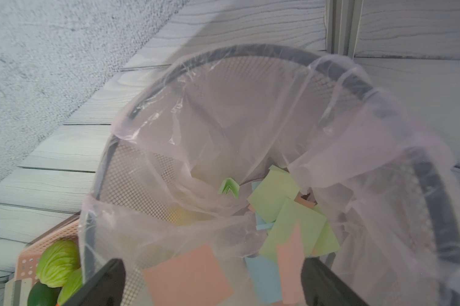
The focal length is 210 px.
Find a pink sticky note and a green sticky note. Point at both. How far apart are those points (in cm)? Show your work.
Pink sticky note: pixel (188, 284), depth: about 19.9 cm
Green sticky note: pixel (277, 188), depth: about 28.9 cm
Offset across the image: about 13.3 cm
Depth offset = 28.9 - 19.9 = 9.0 cm
Distance = sqrt(offset across the image^2 + depth offset^2) = sqrt(13.3^2 + 9.0^2) = 16.1 cm
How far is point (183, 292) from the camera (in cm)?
19.2
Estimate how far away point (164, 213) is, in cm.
24.3
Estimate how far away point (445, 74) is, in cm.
24.4
